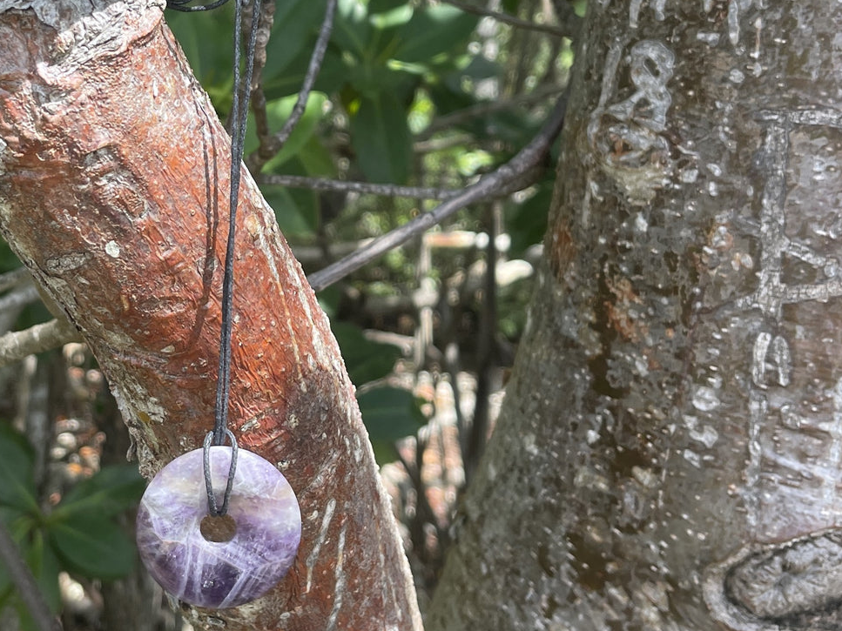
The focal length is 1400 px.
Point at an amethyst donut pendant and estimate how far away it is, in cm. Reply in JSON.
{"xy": [200, 551], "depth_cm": 35.2}
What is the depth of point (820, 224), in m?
0.418
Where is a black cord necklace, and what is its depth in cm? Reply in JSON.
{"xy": [185, 492], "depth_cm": 35.4}
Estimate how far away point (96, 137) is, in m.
0.321
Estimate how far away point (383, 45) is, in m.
0.756
